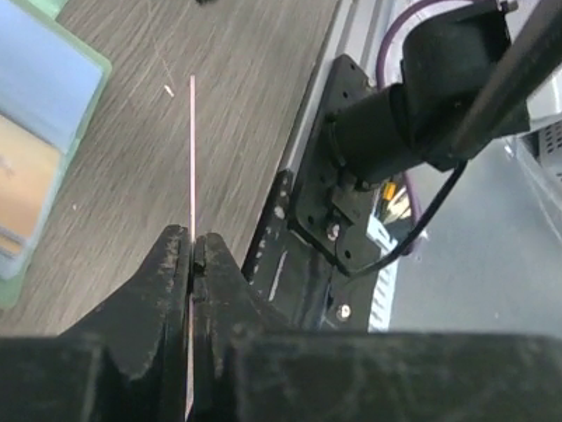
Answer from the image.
Report the depth value at pixel <23, 23>. Give it in centimetres. Round it. Answer in a sentence.

Pixel <23, 23> sits about 29 centimeters away.

Report the depth value at pixel <20, 244>. Give it in centimetres. Round it. Answer in a sentence.

Pixel <20, 244> sits about 25 centimeters away.

Report the depth value at pixel <543, 135>. Give it in centimetres. Round it. Answer in a sentence.

Pixel <543, 135> sits about 83 centimeters away.

Report the depth value at pixel <513, 147>. Give it in centimetres. Round it. Answer in a sentence.

Pixel <513, 147> sits about 78 centimeters away.

Report the depth value at pixel <522, 318>. Give it in centimetres. Round it. Answer in a sentence.

Pixel <522, 318> sits about 63 centimeters away.

Report the depth value at pixel <230, 14>. Give it in centimetres. Round it. Answer in a sentence.

Pixel <230, 14> sits about 45 centimeters away.

Tell me the distance from the viewpoint to pixel <318, 191>. Give it in centimetres. Round it. Tell me briefly.

Estimated at 44 centimeters.

